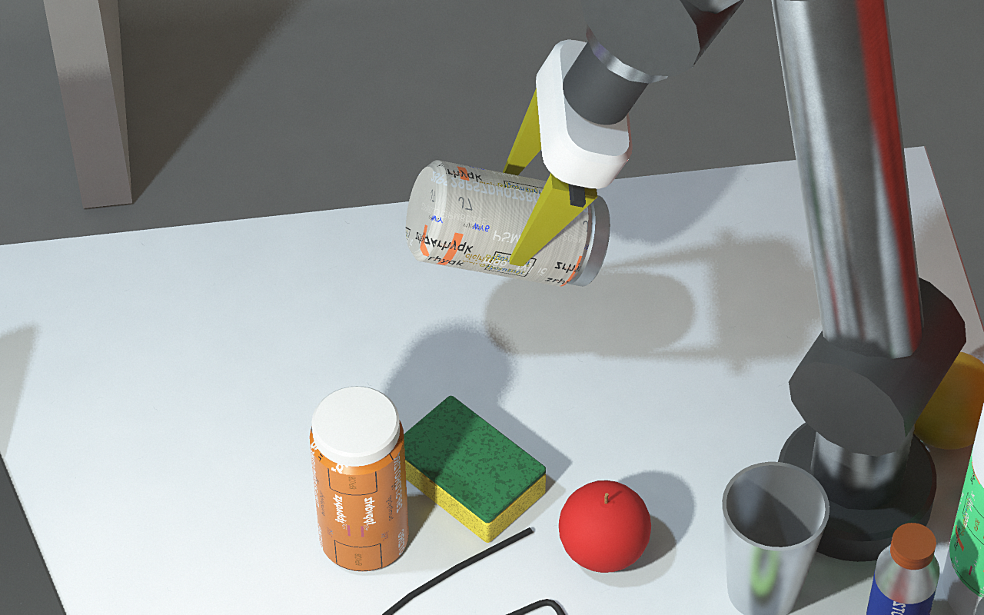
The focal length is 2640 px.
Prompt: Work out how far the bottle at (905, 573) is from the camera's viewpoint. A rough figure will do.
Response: ~181 centimetres.

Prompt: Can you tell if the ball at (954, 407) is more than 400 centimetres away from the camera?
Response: Nope.

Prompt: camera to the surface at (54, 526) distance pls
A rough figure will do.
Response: ~195 centimetres.

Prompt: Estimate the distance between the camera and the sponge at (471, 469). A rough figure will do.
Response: ~194 centimetres.

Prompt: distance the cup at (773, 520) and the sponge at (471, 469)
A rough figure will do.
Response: ~23 centimetres.

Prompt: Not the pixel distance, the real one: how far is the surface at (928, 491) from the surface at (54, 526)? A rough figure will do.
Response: ~64 centimetres.

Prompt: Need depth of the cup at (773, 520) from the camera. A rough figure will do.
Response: ~189 centimetres.

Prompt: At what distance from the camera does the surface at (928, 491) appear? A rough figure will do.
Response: ~193 centimetres.

